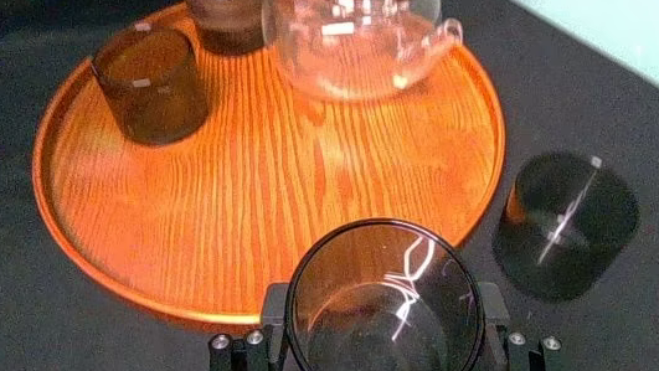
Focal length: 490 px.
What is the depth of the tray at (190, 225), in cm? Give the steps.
Actual size ≈ 30.7 cm
Opposite edges: (36, 141), (485, 209)
Size in pixels = √((485 − 36)² + (209 − 141)²) = 454 px
Depth = focal length × actual size ÷ size in pixels = 490 × 30.7 ÷ 454 = 33.1 cm
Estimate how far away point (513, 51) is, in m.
0.45
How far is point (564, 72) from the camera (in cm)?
42.6
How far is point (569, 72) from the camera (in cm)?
42.6
